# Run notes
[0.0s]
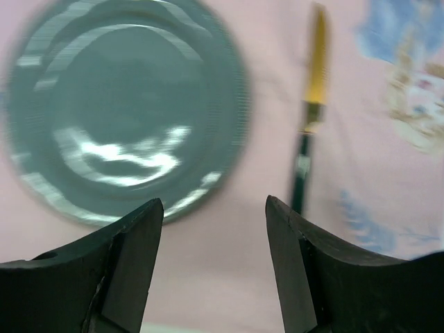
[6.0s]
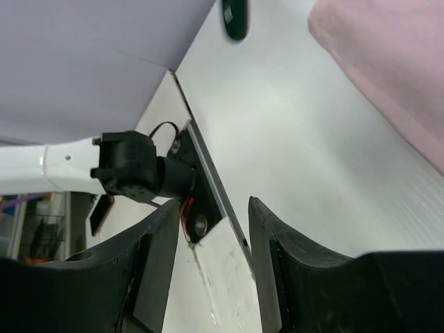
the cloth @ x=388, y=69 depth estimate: 23.2cm
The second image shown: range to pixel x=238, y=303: 32.0cm
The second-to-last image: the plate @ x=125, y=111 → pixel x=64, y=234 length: 12.5cm
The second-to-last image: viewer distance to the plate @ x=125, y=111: 23.5cm
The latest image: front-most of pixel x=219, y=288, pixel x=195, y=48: pixel x=219, y=288
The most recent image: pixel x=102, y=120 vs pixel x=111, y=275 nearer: pixel x=111, y=275
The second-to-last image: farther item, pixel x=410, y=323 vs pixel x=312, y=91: pixel x=312, y=91
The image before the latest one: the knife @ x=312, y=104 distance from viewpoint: 22.6cm
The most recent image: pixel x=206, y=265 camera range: 38.0cm
